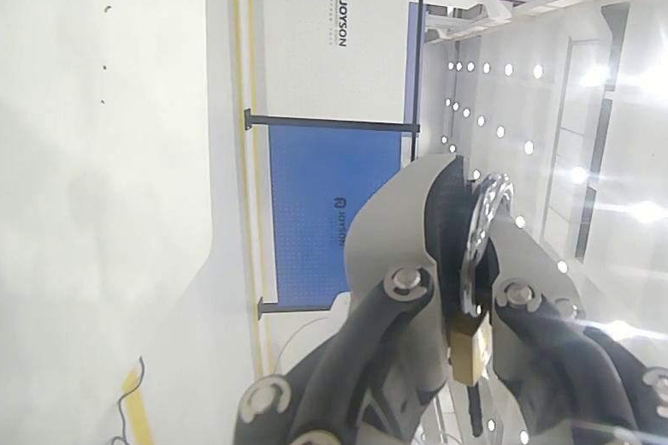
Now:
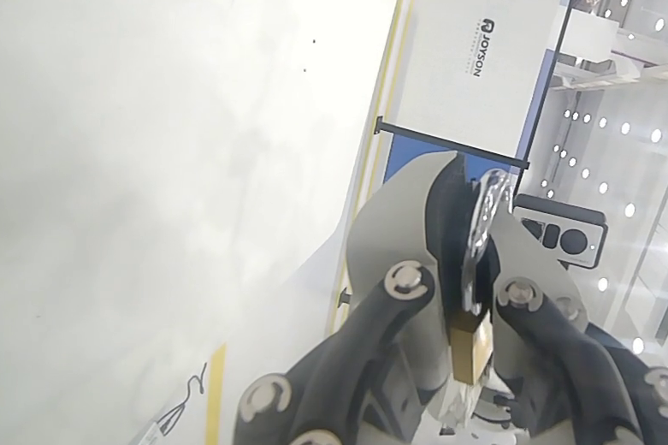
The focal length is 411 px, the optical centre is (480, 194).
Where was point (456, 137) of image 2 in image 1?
[338, 114]
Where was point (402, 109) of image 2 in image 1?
[270, 97]
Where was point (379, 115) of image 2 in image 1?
[245, 107]
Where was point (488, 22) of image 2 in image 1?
out of view
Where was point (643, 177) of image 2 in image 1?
[535, 113]
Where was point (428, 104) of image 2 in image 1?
[300, 86]
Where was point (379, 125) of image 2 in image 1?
[248, 119]
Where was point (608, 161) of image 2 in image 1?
[499, 105]
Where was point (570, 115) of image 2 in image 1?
[454, 66]
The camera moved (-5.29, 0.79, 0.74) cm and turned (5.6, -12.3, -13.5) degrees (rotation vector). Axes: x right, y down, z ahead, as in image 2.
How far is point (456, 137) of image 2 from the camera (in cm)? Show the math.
Match in image 1: (338, 114)
Lens distortion: small
Without the rotation = (338, 114) rotated by (-5.6, 12.3, 13.5) degrees = (448, 138)
Shift in x = 448 - 456 = -8 px, too small to triangulate
Depth ≈ 304.6 cm
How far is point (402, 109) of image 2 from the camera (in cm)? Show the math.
Match in image 1: (270, 97)
Lens distortion: small
Without the rotation = (270, 97) rotated by (-5.6, 12.3, 13.5) degrees = (395, 112)
Shift in x = 395 - 402 = -7 px, too small to triangulate
Depth ≈ 303.6 cm
